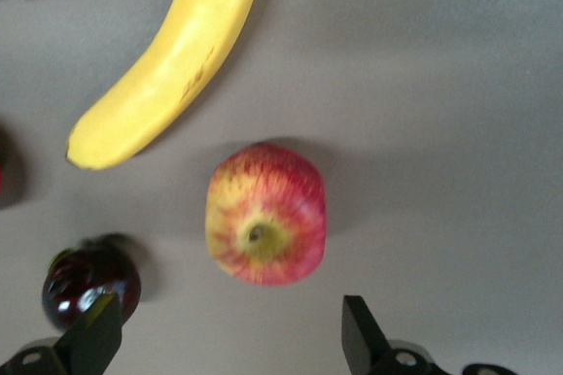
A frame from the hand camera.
If you nudge a selection box from the yellow banana to the small dark maroon fruit at (94, 270) on this image using arrow keys, do you press left or right?
Answer:
left
After a left-right flip of the image, is the yellow banana to the right or left of the small dark maroon fruit at (94, 270)?
Answer:
left
